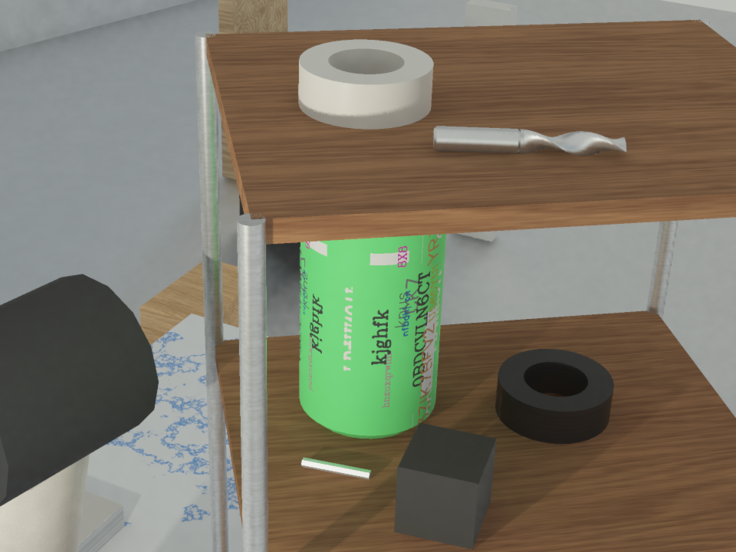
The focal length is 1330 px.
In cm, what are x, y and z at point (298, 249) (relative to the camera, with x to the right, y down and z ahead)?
(-15.9, -6.0, 303.3)

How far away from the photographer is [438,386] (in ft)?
2.249

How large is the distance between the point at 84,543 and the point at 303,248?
0.553 m

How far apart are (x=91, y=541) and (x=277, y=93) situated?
622 mm

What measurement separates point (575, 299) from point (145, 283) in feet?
3.054

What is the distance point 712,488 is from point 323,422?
185 millimetres

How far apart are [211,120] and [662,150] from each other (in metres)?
0.233

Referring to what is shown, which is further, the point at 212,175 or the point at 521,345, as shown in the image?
the point at 521,345

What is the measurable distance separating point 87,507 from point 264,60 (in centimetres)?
61.1

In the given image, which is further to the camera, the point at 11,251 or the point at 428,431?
the point at 11,251

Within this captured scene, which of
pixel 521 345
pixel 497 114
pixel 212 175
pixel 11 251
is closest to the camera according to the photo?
pixel 497 114

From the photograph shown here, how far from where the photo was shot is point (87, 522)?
1092 millimetres

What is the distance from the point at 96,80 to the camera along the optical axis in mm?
3951

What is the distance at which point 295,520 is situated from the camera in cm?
58.7

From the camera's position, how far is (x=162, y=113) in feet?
12.275

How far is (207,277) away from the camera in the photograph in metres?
0.695

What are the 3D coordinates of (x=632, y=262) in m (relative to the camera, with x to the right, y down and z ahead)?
(0.604, -0.031, 3.026)

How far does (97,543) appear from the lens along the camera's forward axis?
1.093 m

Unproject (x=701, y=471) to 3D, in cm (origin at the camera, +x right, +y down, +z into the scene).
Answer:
(15.8, 9.3, 62.8)

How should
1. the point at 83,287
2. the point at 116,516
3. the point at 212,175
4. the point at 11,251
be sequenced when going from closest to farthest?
1. the point at 83,287
2. the point at 212,175
3. the point at 116,516
4. the point at 11,251

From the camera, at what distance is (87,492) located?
3.698ft

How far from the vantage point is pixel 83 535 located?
3.537 ft

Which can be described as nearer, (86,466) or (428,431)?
(428,431)
